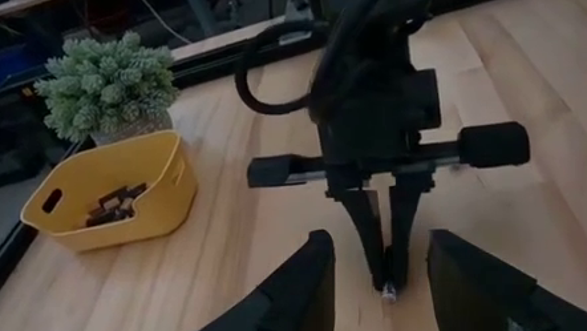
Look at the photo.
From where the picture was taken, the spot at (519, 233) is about 11.3 inches away.
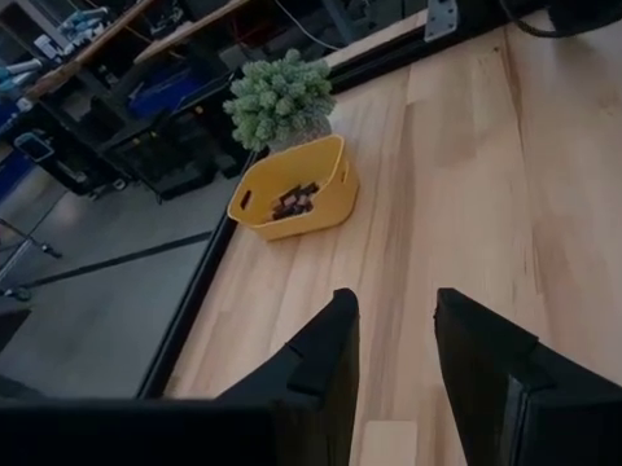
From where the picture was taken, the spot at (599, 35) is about 17.2 inches away.
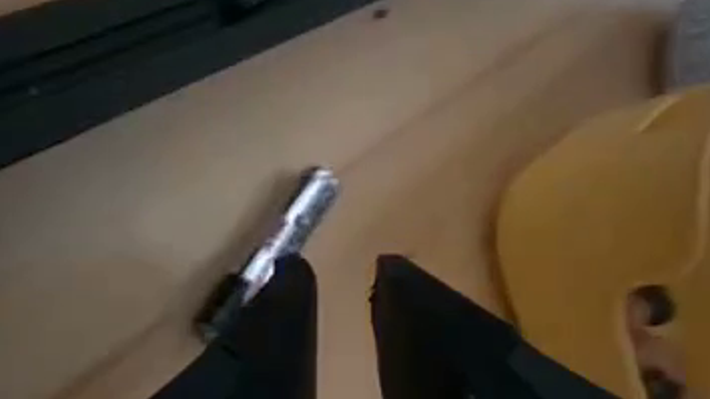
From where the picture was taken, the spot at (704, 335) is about 10.1 inches away.
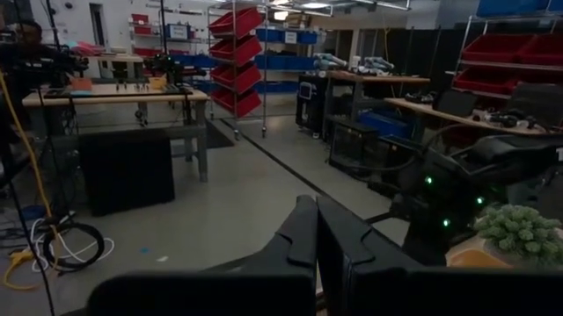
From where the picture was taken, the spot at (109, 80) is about 107.0 inches away.
